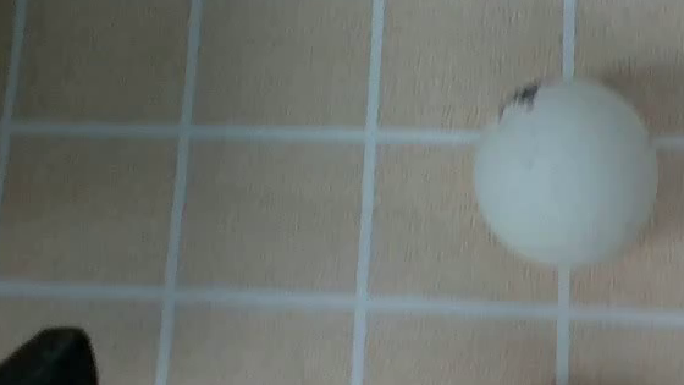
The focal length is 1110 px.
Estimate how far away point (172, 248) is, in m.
0.272
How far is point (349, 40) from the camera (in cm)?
27.7
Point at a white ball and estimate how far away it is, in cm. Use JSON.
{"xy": [566, 158], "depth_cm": 22.7}
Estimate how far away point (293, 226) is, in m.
0.269
